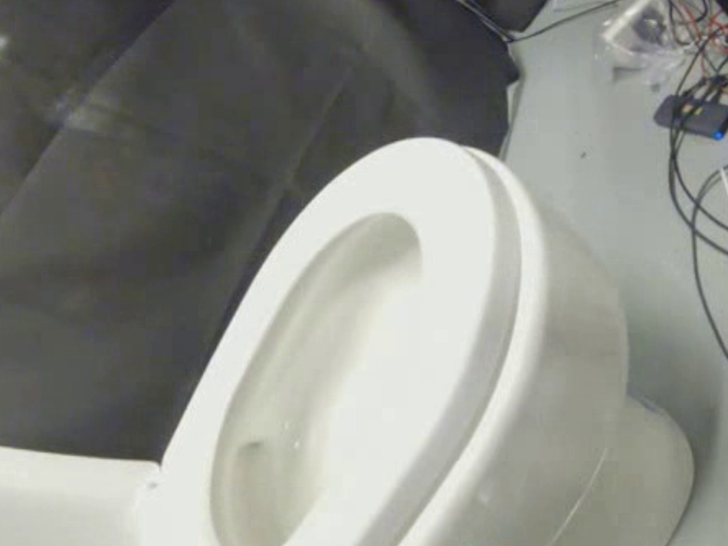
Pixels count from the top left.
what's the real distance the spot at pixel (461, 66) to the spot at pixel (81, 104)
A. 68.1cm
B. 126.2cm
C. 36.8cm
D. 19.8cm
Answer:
A.
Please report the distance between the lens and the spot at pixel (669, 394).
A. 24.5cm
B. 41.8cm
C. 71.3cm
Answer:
B.
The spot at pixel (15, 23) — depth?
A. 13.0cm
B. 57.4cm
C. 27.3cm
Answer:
B.
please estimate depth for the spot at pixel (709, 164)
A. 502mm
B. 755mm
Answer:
A.
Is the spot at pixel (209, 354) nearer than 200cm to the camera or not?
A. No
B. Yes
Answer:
B.
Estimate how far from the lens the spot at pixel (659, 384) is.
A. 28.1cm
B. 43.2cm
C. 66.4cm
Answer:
B.
